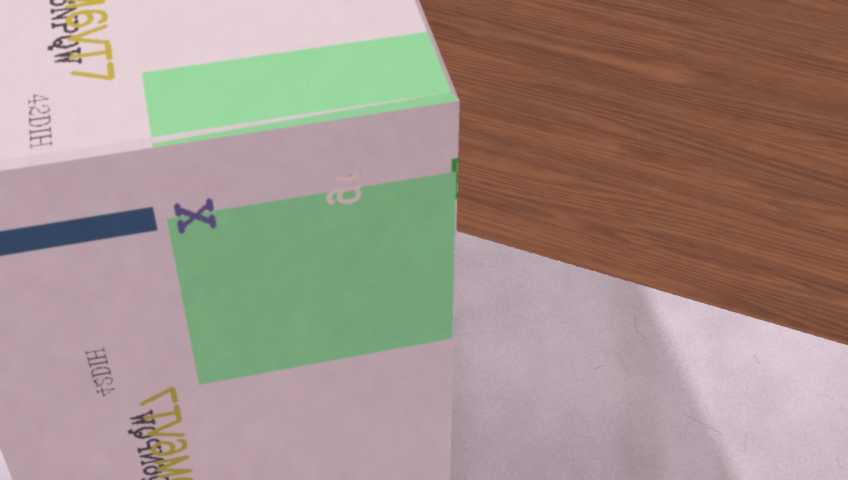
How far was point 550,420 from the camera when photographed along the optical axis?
356mm

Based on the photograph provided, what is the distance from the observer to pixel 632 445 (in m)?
0.350

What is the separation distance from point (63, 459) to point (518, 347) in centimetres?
21.0

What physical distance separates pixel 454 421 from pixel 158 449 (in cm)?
18.2

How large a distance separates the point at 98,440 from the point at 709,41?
162.5 centimetres

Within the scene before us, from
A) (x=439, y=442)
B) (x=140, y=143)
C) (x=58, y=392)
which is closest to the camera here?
(x=140, y=143)

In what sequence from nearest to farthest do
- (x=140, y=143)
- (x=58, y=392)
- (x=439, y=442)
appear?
(x=140, y=143)
(x=58, y=392)
(x=439, y=442)

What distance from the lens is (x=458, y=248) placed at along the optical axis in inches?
15.81

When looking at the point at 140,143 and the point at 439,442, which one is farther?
the point at 439,442

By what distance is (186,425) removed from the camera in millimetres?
178

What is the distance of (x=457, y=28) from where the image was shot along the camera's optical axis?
1741mm

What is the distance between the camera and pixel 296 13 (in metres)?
0.160

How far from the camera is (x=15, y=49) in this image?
0.507ft

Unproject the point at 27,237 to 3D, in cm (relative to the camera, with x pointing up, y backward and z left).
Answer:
(0.0, -14.8, 4.5)

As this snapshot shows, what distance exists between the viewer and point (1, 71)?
0.152 metres

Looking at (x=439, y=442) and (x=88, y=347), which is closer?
(x=88, y=347)

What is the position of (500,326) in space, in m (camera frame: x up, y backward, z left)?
(-0.025, -0.379, -0.022)

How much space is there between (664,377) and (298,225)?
0.228 meters

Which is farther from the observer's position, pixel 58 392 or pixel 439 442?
pixel 439 442

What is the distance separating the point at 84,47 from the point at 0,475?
21.8 centimetres

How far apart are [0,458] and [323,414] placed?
19.3 cm

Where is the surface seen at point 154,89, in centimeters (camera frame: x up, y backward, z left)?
(1.7, -14.9, 3.1)

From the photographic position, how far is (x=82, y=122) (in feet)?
0.477
